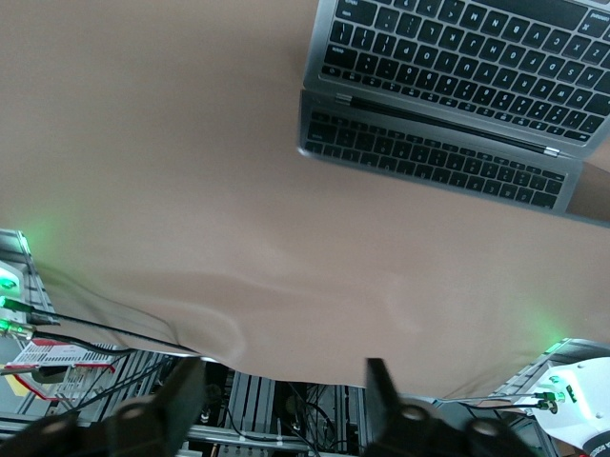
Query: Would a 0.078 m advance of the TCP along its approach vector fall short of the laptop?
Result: yes
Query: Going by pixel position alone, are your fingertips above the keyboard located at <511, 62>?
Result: no
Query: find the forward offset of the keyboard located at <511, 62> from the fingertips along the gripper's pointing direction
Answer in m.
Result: roughly 0.172 m
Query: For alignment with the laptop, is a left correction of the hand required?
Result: no
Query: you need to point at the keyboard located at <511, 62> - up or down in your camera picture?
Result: up
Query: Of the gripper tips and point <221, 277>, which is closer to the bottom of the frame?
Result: the gripper tips
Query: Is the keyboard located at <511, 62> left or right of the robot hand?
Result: right
